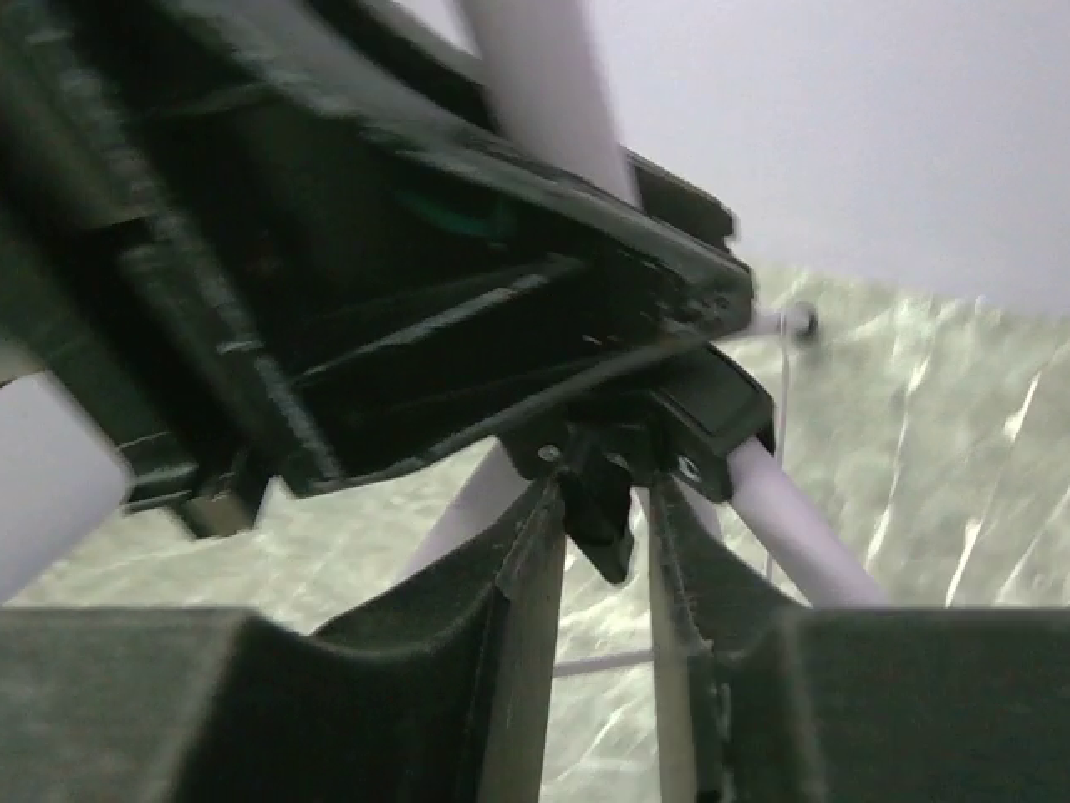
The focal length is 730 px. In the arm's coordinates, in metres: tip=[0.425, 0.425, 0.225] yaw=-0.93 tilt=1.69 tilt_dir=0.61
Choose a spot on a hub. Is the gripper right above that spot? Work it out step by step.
Hub: at (601, 522)
Going straight down, the gripper lands at: (605, 489)
Offset right in the picture ≈ 0.000 m
Offset up in the picture ≈ -0.009 m
Picture right, in the arm's axes = (cos(yaw), sin(yaw)) = (cos(-0.93), sin(-0.93)) = (0.598, -0.802)
Picture up, in the arm's axes = (-sin(yaw), cos(yaw)) = (0.802, 0.598)
Move = offset right × picture right + offset up × picture up = 0.000 × (0.598, -0.802) + (-0.009) × (0.802, 0.598) = (-0.007, -0.005) m
Target = tip + move = (0.425, 0.425) + (-0.007, -0.005) = (0.418, 0.420) m
Length of the move = √((-0.007)² + (-0.005)²) = 0.009 m
Lined up (within 0.02 m)? 0.009 < 0.02, so yes
